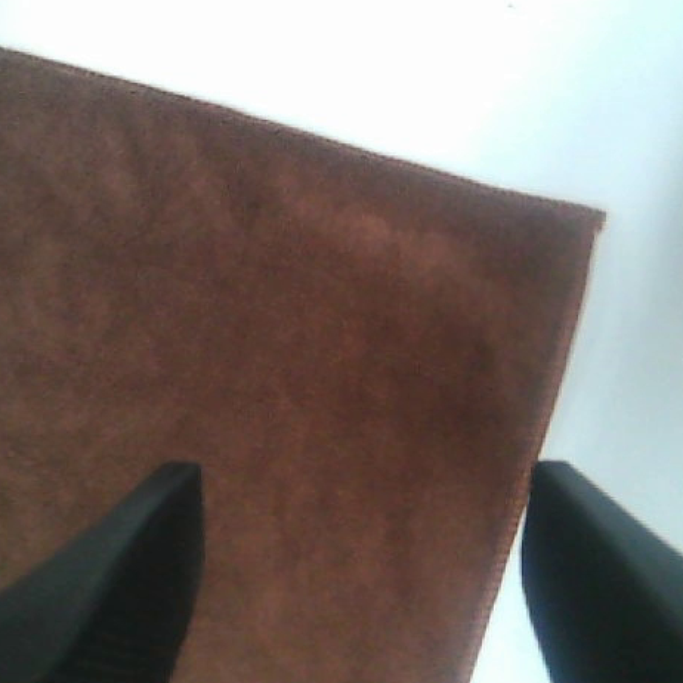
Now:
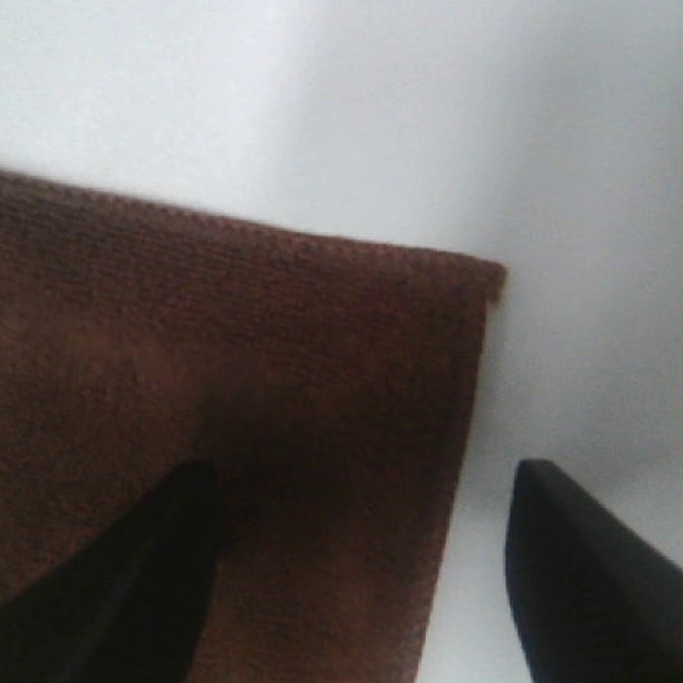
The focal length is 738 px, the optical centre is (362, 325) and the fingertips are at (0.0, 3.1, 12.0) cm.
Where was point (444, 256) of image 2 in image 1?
[561, 202]
